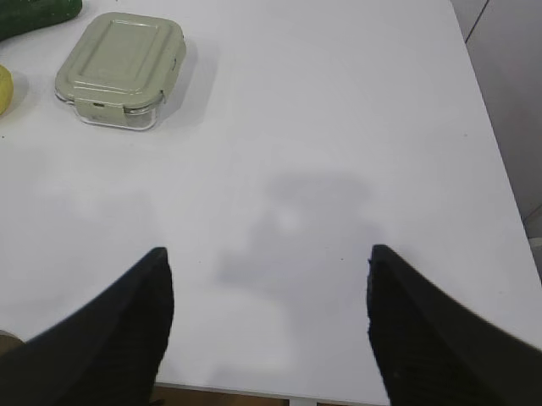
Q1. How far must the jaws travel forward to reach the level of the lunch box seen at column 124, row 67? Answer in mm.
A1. 325 mm

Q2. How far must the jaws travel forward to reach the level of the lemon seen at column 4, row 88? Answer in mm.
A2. 328 mm

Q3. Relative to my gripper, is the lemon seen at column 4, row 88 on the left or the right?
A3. Left

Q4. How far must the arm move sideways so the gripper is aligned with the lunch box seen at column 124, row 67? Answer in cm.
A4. Left by 13.5 cm

